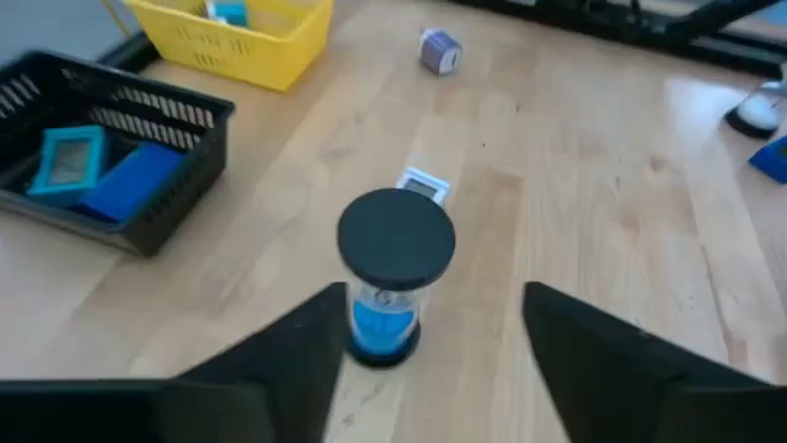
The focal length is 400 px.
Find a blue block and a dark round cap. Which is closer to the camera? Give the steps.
Blue block: pixel (127, 186), depth ≈ 25.2 cm
Dark round cap: pixel (397, 239), depth ≈ 15.0 cm
Compare the depths: 15.0 < 25.2
Closer to the camera: dark round cap
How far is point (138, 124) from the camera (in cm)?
28.9
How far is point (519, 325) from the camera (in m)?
0.244
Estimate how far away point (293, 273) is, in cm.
24.9
